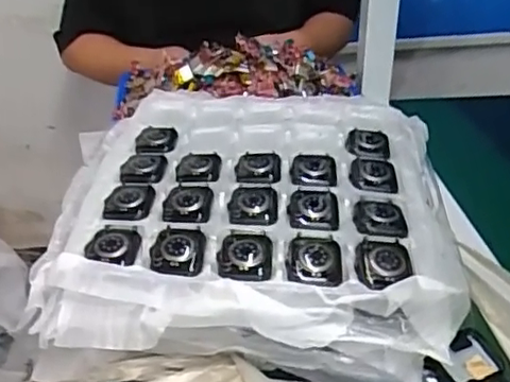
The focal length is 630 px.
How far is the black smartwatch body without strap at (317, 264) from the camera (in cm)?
44.5
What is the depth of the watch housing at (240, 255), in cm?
44.9
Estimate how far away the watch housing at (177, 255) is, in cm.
45.7
